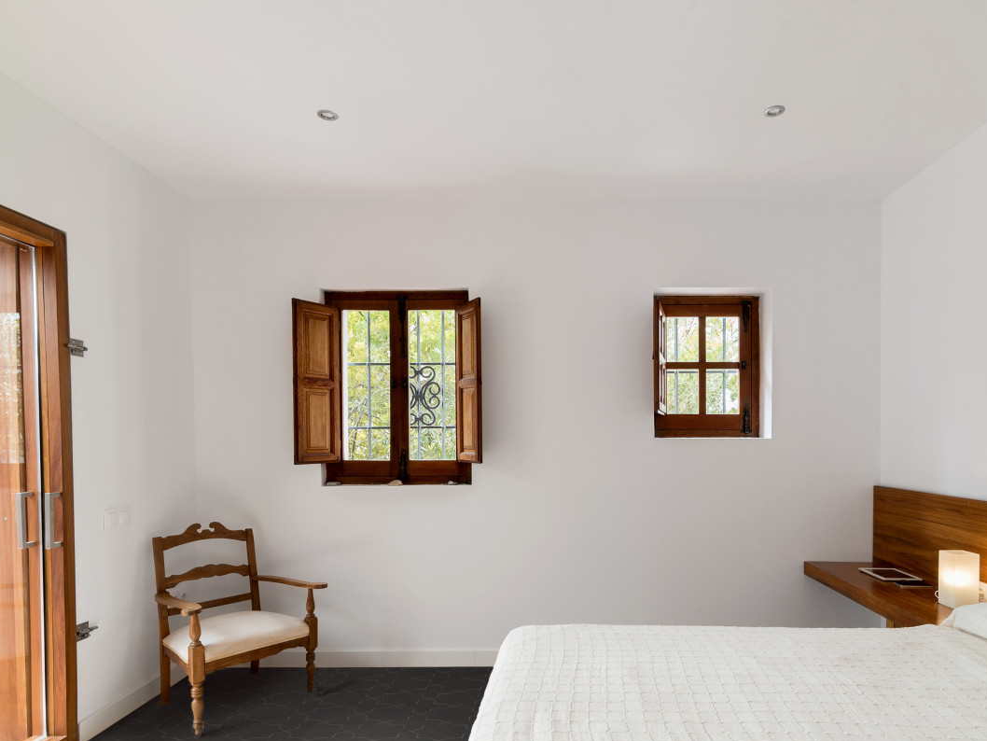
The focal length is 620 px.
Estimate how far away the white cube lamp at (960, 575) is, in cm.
274.6
